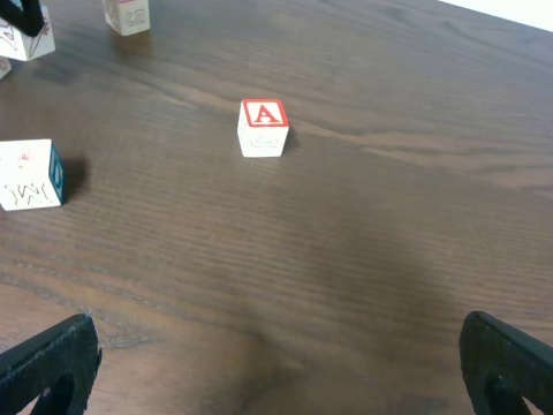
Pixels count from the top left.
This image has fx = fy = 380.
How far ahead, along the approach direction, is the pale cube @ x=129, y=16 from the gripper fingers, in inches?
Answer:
approx. 11.7 in
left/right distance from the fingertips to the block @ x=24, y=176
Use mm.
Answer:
136 mm left
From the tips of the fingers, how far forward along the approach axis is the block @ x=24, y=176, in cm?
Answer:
approx. 11.8 cm
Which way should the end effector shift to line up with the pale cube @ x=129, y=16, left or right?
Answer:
left
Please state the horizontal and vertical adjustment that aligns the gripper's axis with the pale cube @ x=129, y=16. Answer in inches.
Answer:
5.1 in left / 3.4 in up
